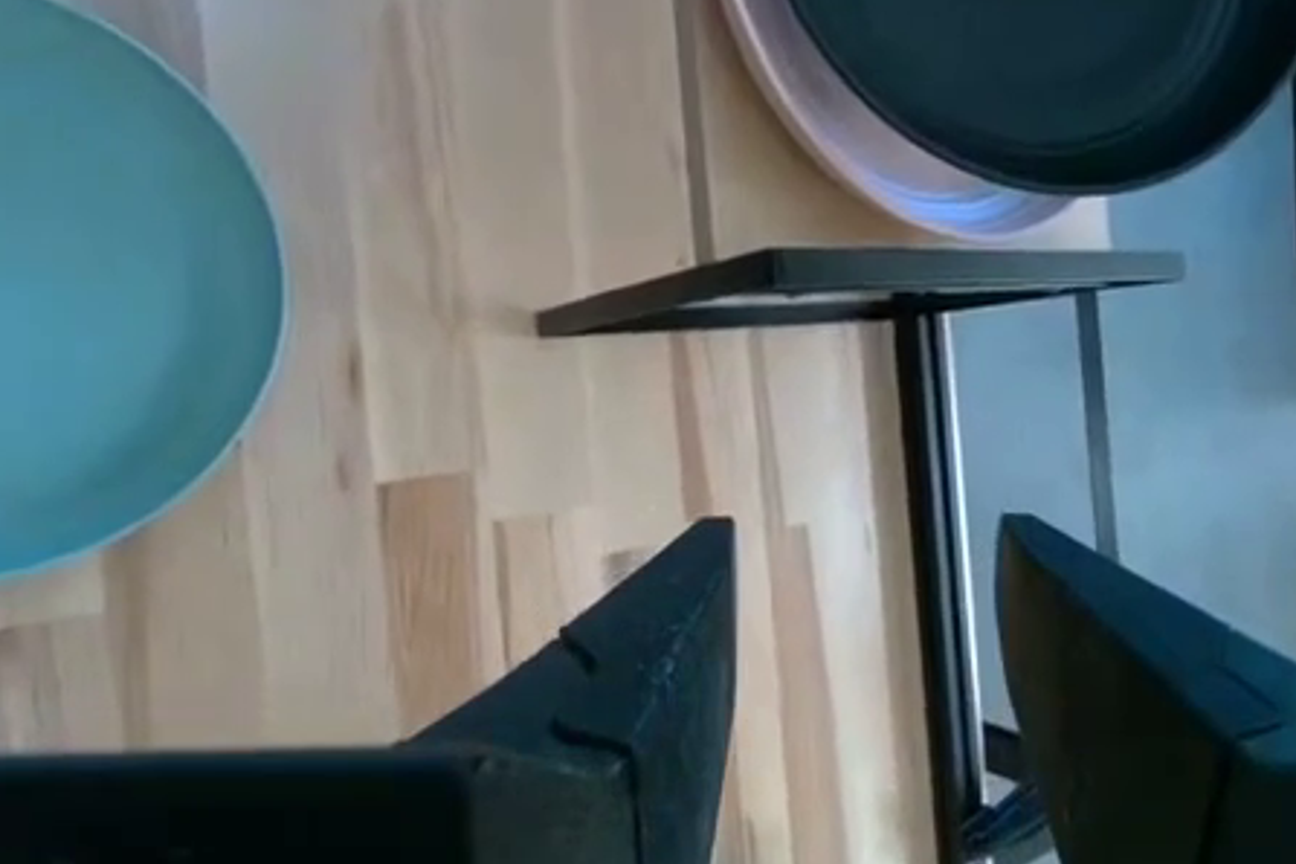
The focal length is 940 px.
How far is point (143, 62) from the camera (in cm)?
30.8
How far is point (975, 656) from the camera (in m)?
0.53
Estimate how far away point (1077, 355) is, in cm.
192.3
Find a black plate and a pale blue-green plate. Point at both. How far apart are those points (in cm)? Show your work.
Black plate: at (1056, 15), depth ≈ 31.1 cm
Pale blue-green plate: at (65, 291), depth ≈ 30.6 cm
Difference in the image plane ≈ 34.0 cm
Depth difference = 31.1 - 30.6 = 0.5 cm
Straight-line distance = sqrt(difference in the image plane^2 + depth difference^2) = sqrt(34.0^2 + 0.5^2) = 34.0 cm
